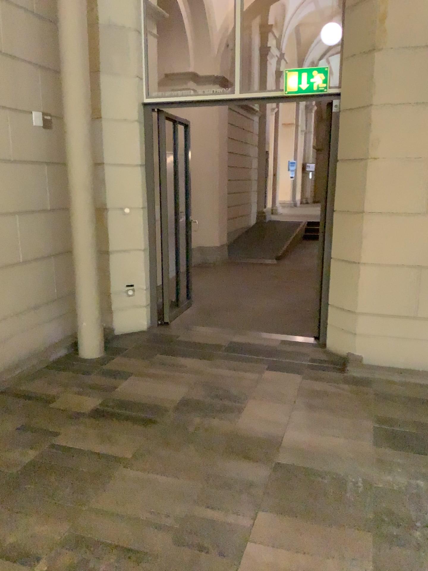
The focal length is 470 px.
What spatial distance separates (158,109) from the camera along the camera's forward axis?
450 centimetres

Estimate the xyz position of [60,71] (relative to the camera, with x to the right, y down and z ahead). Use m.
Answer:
(-1.33, -1.82, 4.08)

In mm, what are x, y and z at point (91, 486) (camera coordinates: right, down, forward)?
(-608, 996, 2336)

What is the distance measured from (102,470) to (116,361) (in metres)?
1.56

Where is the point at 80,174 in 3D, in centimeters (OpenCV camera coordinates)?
(-106, -86, 372)

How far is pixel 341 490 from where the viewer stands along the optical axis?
230cm

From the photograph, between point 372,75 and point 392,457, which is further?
point 372,75

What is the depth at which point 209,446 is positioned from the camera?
2701mm

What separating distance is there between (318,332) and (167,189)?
202cm

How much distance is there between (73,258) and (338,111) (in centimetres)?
256

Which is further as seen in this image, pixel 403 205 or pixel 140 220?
pixel 140 220

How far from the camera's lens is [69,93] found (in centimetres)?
364

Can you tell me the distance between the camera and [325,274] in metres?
4.29

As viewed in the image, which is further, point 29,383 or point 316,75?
point 316,75

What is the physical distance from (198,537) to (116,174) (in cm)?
325

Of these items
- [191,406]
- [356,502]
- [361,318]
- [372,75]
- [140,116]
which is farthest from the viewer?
[140,116]

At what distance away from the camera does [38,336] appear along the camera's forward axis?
13.3 feet

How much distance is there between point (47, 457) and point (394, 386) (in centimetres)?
242

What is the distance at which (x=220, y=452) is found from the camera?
8.64 feet

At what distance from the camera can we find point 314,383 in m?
3.53

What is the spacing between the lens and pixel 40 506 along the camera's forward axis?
7.24ft

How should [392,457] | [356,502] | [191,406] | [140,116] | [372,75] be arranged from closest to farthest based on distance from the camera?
[356,502] < [392,457] < [191,406] < [372,75] < [140,116]

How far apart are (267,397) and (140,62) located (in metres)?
3.16
